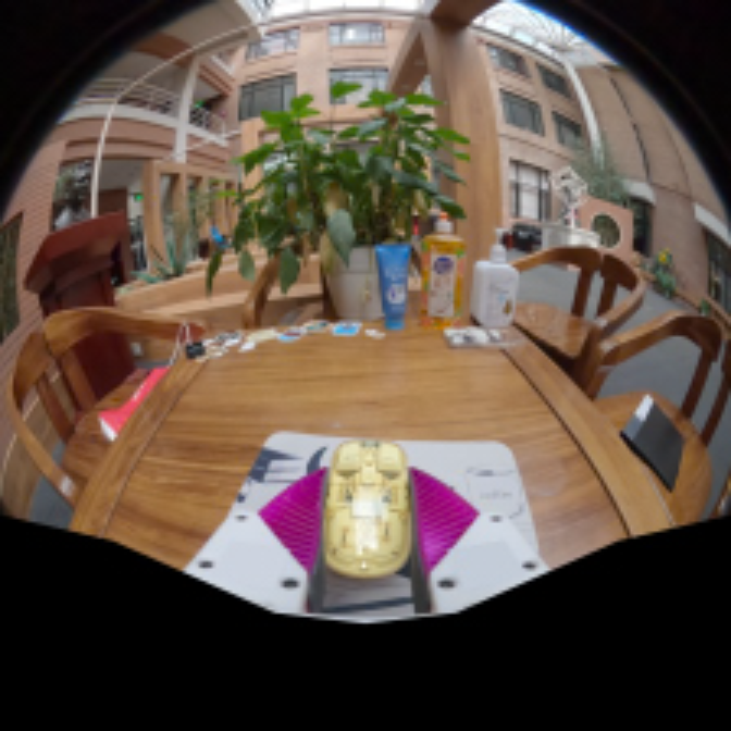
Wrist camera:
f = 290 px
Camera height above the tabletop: 0.214 m
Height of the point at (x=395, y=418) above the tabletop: 0.000 m
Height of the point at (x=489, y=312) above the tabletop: 0.030 m
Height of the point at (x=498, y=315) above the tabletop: 0.025 m
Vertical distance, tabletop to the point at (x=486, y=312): 0.030 m
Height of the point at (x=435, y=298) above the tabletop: 0.058 m
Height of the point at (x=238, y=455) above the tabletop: 0.000 m
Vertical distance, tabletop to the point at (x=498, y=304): 0.049 m
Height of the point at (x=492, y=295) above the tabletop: 0.065 m
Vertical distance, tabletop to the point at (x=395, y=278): 0.094 m
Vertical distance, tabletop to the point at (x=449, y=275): 0.103 m
